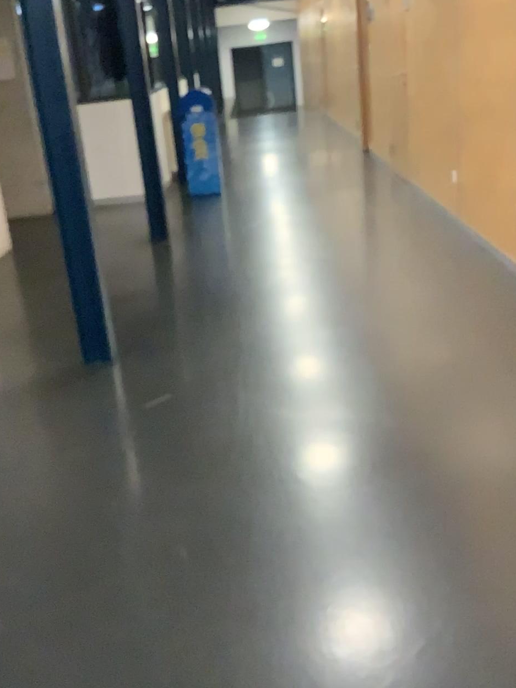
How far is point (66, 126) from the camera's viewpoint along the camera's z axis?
4.15 m

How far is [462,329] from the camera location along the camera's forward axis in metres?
4.40

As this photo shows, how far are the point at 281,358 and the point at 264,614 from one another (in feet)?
6.66

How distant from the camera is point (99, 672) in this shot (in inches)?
84.2

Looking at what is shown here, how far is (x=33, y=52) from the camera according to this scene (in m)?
4.05

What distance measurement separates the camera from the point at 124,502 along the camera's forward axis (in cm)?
299

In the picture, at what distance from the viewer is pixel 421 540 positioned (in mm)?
2600

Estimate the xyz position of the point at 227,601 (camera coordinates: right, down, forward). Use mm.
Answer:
(-83, 701, 2384)

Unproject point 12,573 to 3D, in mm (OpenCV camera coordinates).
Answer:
(-737, 688, 2620)

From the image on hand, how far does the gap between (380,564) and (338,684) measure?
0.52 m

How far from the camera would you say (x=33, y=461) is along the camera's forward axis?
11.1 feet

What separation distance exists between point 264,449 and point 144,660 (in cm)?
123

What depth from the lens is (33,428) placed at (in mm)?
3702

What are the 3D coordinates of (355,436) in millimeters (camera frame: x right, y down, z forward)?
(366, 350, 3338)

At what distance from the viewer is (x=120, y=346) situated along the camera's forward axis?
4.67 metres
